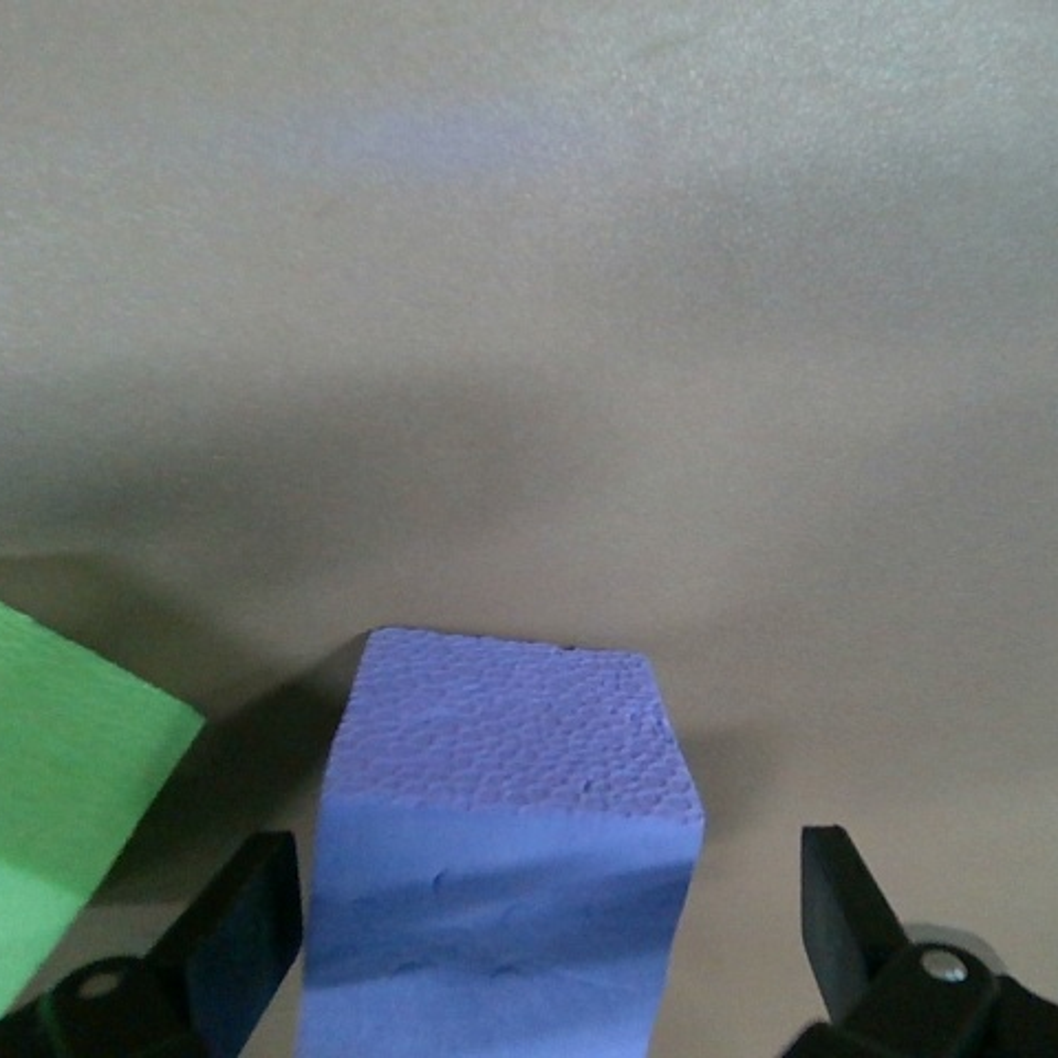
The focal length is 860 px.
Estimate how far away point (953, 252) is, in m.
0.170
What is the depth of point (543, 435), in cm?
17.1
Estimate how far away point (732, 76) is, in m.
0.156
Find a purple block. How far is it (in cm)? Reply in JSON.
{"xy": [508, 843], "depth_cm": 12.7}
